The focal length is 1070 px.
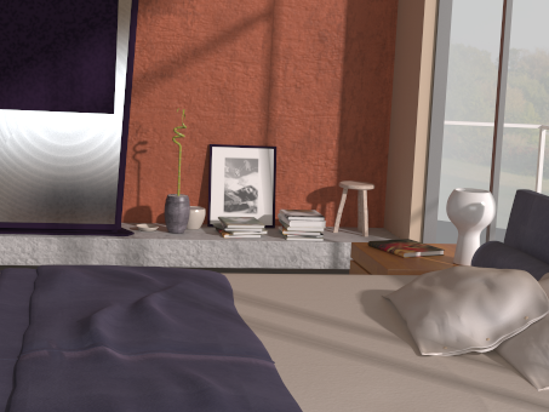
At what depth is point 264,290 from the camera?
419 centimetres

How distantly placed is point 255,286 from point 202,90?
3183mm

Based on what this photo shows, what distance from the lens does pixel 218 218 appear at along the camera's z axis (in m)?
7.13

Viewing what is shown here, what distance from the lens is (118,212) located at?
6750 millimetres

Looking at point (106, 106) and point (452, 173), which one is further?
point (452, 173)

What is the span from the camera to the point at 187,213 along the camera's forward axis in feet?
22.7

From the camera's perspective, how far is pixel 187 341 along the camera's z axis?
3.34 m

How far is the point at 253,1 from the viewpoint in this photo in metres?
7.17

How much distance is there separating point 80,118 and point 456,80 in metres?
18.6

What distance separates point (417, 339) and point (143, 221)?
4.00m

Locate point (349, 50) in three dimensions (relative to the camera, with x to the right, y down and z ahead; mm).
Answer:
(518, -1073, 7345)

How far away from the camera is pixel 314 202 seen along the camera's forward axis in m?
7.47

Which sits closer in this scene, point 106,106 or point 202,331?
point 202,331

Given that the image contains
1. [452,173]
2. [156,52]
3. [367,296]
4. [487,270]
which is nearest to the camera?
[487,270]

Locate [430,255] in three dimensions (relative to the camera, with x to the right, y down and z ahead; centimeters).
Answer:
(74, 23, 508)

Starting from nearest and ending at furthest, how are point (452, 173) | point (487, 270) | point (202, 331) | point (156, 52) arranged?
point (202, 331) → point (487, 270) → point (156, 52) → point (452, 173)

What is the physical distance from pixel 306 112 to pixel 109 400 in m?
4.79

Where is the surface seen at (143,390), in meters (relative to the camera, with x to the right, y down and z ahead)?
(-0.34, 0.48, 2.84)

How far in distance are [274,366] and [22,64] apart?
3.91 meters

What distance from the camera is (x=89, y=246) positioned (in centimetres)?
665

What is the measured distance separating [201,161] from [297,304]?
3.41 meters

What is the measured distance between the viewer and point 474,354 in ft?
11.3

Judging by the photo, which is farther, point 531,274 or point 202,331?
point 531,274
